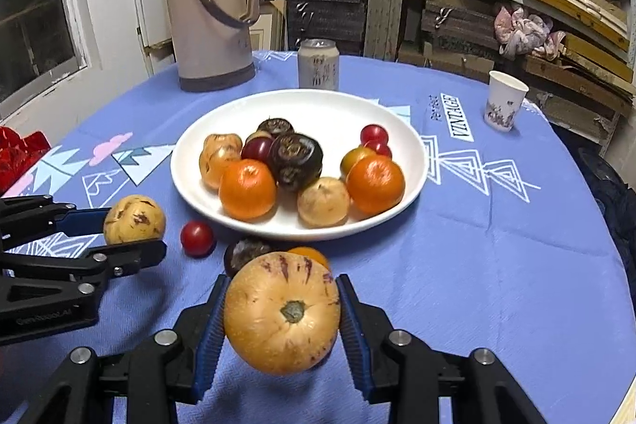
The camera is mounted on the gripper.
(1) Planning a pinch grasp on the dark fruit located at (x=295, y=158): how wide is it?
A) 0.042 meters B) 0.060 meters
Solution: A) 0.042 meters
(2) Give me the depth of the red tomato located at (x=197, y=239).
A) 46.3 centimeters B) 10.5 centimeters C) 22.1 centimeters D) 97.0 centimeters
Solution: C) 22.1 centimeters
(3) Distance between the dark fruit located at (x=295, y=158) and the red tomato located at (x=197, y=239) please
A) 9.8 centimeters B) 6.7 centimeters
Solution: A) 9.8 centimeters
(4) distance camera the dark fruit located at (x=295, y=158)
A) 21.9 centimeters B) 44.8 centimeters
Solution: A) 21.9 centimeters
